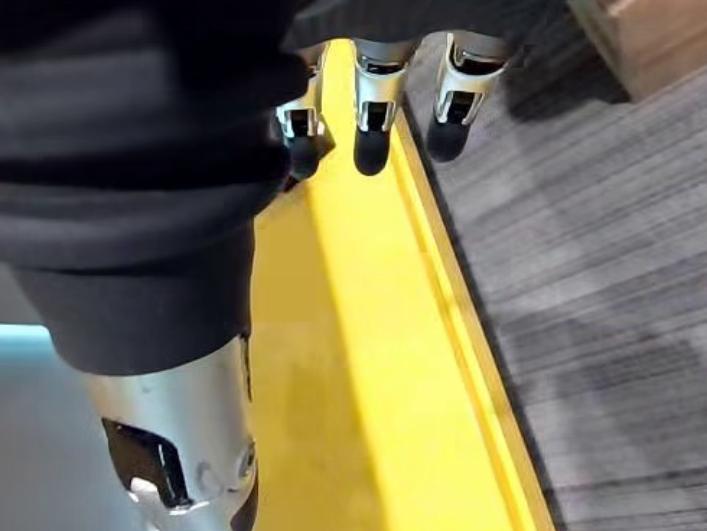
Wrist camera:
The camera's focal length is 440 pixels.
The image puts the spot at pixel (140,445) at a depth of 72 millimeters.
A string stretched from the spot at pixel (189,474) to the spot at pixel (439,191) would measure 709 millimeters.
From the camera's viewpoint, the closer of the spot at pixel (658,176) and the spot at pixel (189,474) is the spot at pixel (189,474).
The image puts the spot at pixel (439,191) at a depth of 746 millimeters.
